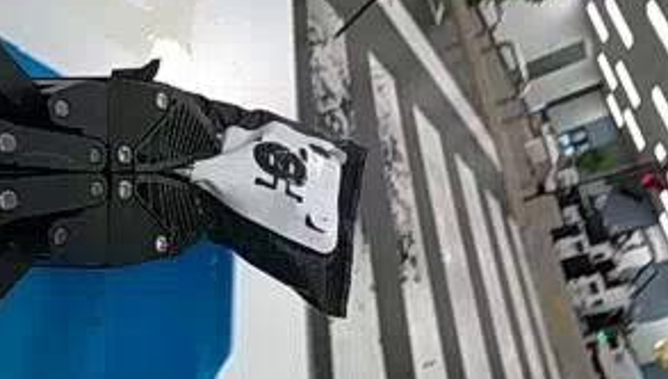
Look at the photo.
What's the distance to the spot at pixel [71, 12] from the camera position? about 34.7 centimeters
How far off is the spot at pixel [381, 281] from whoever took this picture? about 236.6 centimeters
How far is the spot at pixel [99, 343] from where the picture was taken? about 28.0 centimeters
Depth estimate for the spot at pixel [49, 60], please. about 31.9 centimeters
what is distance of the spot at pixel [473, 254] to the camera about 398.0 centimeters
